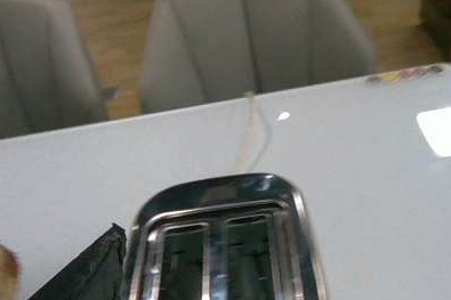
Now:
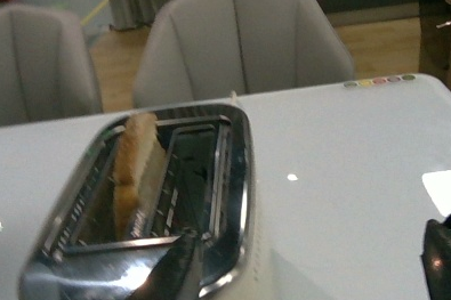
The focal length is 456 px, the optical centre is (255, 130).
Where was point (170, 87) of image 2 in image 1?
[177, 79]
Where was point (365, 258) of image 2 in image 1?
out of view
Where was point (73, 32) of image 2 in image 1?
[64, 21]
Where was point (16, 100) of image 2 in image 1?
[8, 95]
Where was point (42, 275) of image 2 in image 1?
out of view
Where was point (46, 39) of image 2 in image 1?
[35, 30]
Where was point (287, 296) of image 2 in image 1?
out of view
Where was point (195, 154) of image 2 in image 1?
[245, 239]
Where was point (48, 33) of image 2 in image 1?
[37, 23]
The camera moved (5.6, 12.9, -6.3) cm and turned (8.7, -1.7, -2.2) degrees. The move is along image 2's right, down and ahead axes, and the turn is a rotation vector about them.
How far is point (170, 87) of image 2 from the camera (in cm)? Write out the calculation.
Same point in image 1: (177, 79)
Lens distortion: small
Without the rotation = (177, 79) rotated by (-8.7, 1.7, 2.2) degrees = (192, 146)
Disparity in y = 146 - 87 = 59 px
Pixels from centre = 146 - 130 = 16 px
Depth = (focal length * move down - pixels from centre * move ahead) / disparity = (456 * 12.9 - 16 * (-6.3)) / 59 = (5882.4 - (-100.8)) / 59 = 5983.2 / 59 = 101.4 cm
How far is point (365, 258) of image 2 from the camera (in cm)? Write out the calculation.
Same point in image 1: out of view, so can't triangulate
Estimated depth ≈ 51.1 cm
